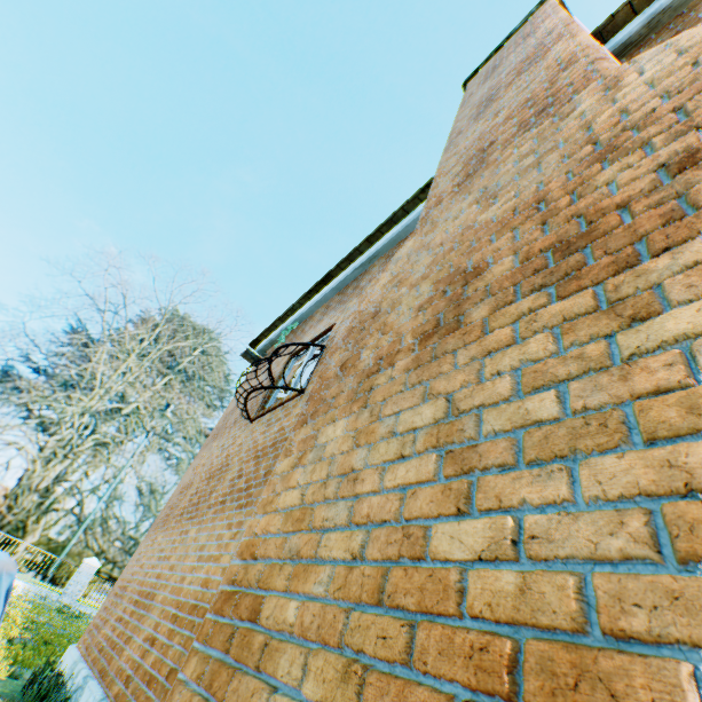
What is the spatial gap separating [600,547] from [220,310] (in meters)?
78.7

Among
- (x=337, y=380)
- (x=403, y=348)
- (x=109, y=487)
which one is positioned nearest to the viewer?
(x=403, y=348)

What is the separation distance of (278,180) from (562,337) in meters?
76.2

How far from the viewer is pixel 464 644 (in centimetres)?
90

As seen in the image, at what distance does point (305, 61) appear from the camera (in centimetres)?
5839

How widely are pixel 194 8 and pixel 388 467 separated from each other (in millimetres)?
71978

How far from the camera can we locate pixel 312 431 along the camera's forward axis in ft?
8.46

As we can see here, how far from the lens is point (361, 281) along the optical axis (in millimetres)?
7896

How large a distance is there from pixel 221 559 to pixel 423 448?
4.09m

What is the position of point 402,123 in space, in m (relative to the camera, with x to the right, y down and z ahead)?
(9.27, -41.00, 65.83)

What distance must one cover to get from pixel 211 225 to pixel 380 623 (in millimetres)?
76235

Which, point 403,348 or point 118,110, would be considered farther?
point 118,110

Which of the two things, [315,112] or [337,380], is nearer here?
[337,380]

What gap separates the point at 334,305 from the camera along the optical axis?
8427mm

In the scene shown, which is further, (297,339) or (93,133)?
(93,133)

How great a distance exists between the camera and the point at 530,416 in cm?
119

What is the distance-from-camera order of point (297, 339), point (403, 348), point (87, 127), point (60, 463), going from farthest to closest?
point (60, 463), point (87, 127), point (297, 339), point (403, 348)

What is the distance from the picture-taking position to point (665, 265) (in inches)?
45.6

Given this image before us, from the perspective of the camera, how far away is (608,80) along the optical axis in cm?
241

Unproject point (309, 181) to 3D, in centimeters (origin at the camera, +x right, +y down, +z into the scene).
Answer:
(-792, -3264, 7021)

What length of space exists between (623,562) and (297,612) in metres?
1.19

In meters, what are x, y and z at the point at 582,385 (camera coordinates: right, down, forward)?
(0.70, 0.10, 1.12)

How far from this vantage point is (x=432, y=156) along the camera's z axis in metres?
69.0
